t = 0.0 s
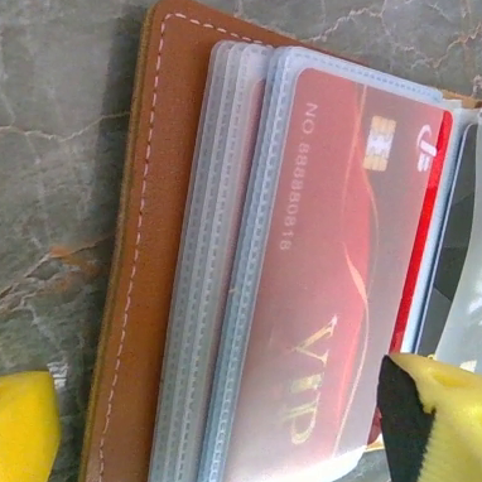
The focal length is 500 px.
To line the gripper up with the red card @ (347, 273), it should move 2.7 centimeters right and 1.2 centimeters up.
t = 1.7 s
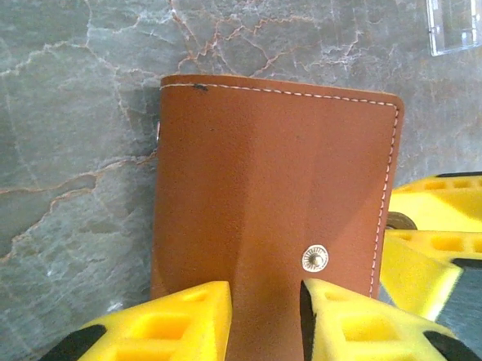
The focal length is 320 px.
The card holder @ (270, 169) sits 9.2 centimeters from the camera.
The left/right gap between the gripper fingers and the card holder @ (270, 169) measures 0.2 centimeters right.
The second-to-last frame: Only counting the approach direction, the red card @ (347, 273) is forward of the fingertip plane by 1.9 centimeters.
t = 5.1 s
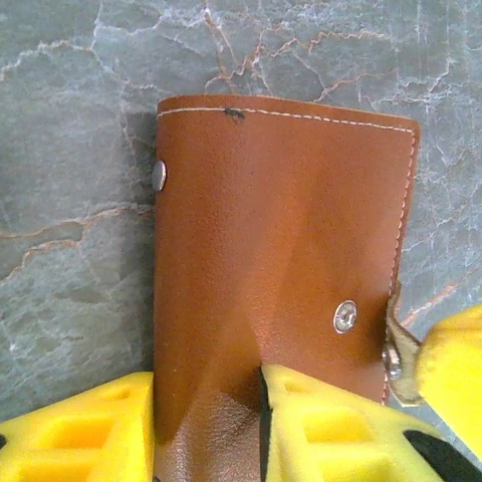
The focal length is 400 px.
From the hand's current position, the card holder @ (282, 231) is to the right.
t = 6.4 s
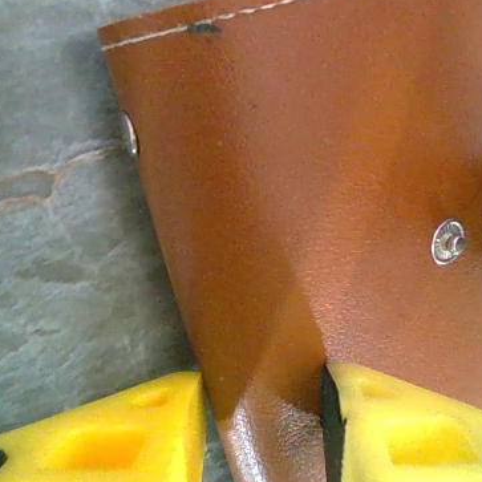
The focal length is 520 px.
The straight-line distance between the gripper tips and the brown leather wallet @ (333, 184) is 4.0 centimeters.
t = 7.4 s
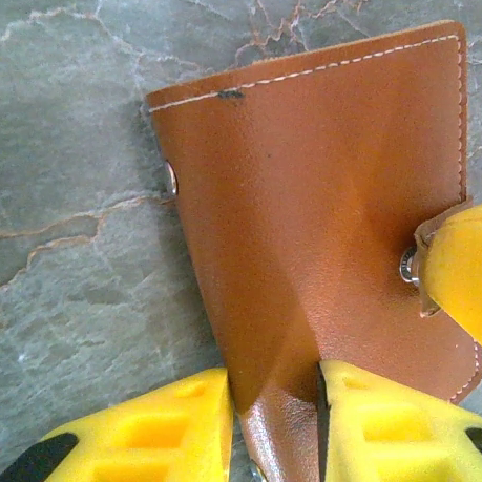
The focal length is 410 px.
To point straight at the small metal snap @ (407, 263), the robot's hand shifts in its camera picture up.
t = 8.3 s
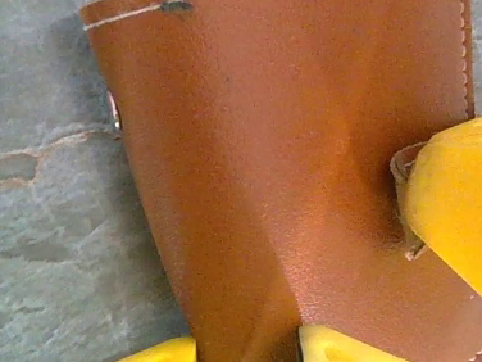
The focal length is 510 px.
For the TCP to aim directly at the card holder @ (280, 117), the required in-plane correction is 0.4 centimeters right and 4.5 centimeters up.
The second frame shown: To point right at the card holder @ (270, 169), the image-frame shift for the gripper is up.
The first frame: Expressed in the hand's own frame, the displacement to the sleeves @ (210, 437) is 0.2 centimeters left, 1.1 centimeters down and 0.3 centimeters back.
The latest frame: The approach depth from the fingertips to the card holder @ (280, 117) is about 0.6 centimeters.
